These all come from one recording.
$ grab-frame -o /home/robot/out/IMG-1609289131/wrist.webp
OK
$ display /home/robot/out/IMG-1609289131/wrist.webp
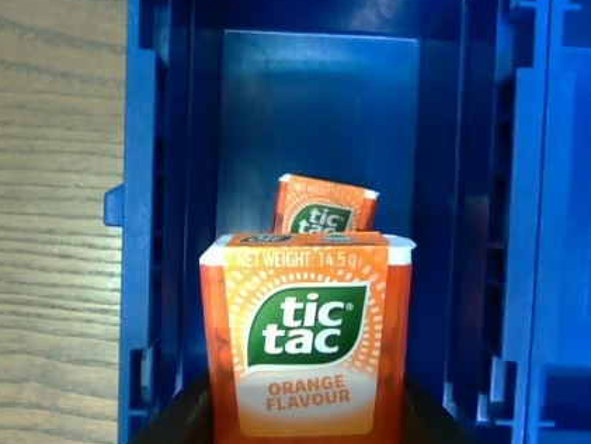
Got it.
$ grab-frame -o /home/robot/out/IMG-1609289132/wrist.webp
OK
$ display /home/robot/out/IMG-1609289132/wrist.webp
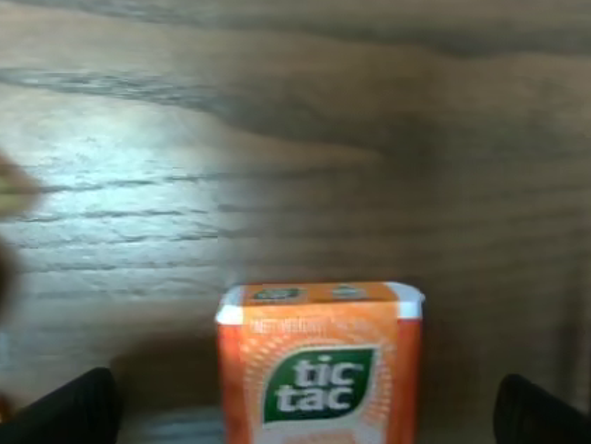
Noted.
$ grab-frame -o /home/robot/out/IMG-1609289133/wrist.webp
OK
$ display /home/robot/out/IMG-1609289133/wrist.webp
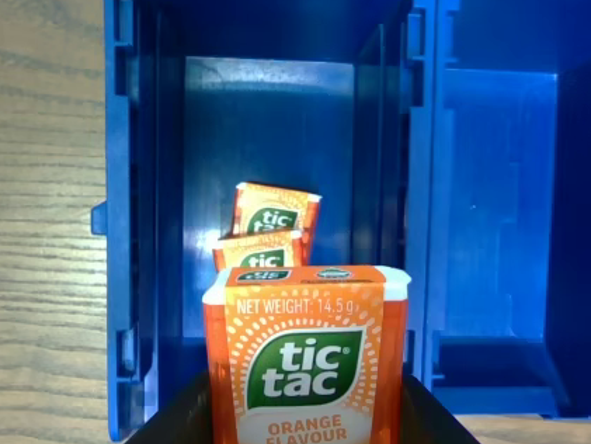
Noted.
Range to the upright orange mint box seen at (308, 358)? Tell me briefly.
It's 3.3 inches away.

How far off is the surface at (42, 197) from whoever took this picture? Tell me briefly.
Maybe 8.4 inches.

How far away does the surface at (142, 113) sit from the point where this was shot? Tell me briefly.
It's 5.7 inches away.

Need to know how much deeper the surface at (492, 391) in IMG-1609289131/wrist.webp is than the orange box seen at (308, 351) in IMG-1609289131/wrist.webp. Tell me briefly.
Roughly 1.3 inches.

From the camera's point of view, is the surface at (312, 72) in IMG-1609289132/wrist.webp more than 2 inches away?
Yep.

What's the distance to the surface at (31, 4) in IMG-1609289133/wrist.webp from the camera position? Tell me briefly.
The depth is 8.3 inches.

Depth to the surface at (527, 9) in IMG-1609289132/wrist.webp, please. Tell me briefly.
Close to 3.8 inches.

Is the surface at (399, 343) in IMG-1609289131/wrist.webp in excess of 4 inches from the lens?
Nope.

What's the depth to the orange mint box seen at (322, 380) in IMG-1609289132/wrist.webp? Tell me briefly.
Looks like 3.3 inches.

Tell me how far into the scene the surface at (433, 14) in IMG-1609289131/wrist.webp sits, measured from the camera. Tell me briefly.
The surface at (433, 14) in IMG-1609289131/wrist.webp sits about 6.4 inches away.

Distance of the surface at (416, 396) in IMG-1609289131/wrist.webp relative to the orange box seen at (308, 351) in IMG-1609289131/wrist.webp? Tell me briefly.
My estimate is 0.8 inches.

